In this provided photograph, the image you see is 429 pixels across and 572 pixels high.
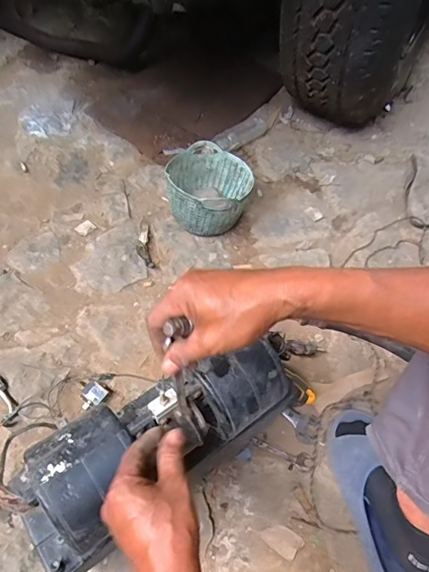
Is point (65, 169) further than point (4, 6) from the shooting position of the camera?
No

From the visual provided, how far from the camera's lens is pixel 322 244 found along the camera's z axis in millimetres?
1010

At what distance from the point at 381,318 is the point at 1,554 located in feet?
2.167

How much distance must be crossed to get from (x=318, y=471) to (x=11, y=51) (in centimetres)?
140.1

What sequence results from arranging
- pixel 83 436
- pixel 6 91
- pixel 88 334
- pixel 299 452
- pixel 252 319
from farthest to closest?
pixel 6 91 → pixel 88 334 → pixel 299 452 → pixel 83 436 → pixel 252 319

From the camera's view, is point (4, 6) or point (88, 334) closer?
point (88, 334)

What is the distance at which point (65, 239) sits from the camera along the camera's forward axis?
95.3 cm

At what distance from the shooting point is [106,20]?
135.9 cm

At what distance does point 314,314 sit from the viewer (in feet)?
1.128

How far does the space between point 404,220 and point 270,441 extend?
63.1 cm

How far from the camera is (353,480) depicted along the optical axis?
0.652 m

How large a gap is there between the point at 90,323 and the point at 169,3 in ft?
1.976

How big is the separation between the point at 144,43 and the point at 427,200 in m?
0.917

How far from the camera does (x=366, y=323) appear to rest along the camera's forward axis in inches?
13.46

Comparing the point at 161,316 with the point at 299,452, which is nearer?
the point at 161,316

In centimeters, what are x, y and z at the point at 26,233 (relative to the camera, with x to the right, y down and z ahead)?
(-42.3, -11.8, 95.7)

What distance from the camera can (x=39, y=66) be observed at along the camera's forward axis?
4.081 ft

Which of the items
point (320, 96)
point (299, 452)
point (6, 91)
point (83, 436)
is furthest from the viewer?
point (6, 91)

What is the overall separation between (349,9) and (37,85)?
2.852 ft

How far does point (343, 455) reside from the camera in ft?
2.241

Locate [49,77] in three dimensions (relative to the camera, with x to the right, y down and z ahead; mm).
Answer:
(-475, -601, 1228)

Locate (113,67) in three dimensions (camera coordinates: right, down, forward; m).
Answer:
(-0.305, -0.662, 1.290)

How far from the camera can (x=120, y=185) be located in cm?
104.3
